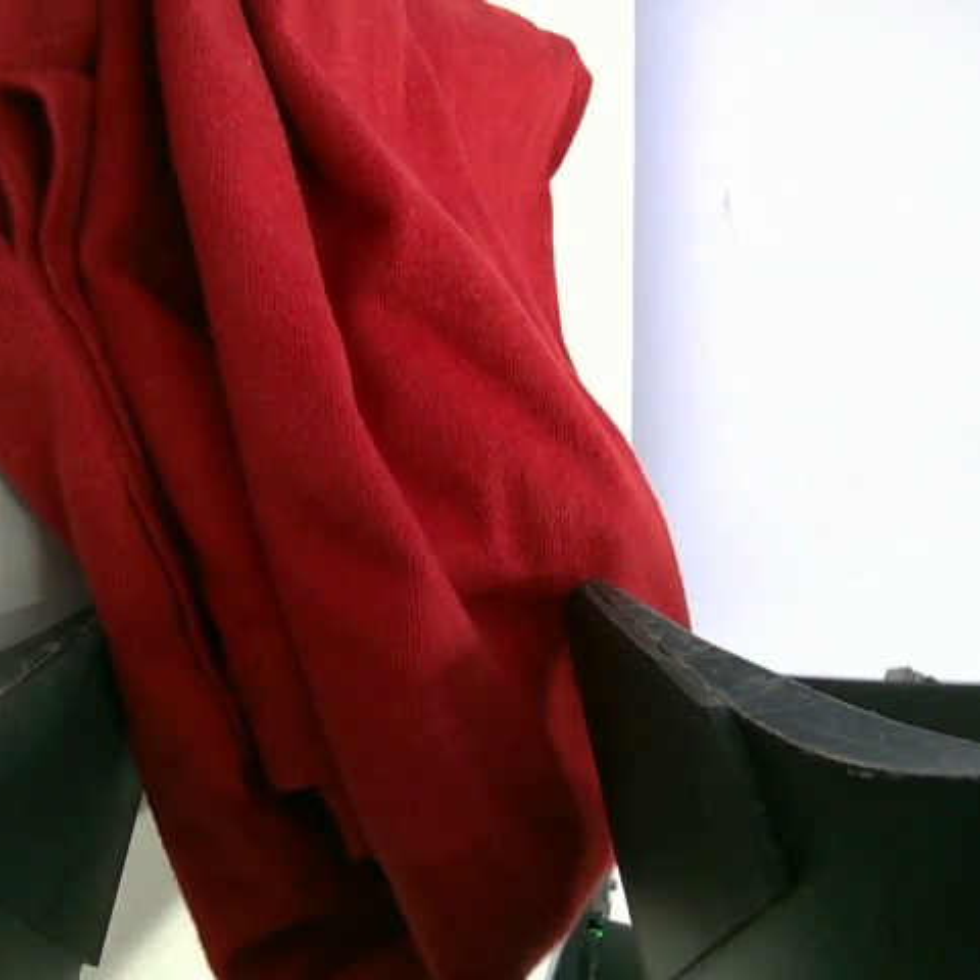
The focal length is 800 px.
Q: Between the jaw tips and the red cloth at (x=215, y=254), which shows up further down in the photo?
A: The jaw tips are further down in the photo.
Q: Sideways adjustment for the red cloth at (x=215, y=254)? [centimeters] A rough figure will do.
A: Should be 2 centimeters to the left.
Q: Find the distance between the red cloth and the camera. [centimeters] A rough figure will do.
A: Estimated at 10 centimeters.
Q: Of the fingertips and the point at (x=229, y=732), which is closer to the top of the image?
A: The fingertips are nearer the top of the image than the point at (x=229, y=732).
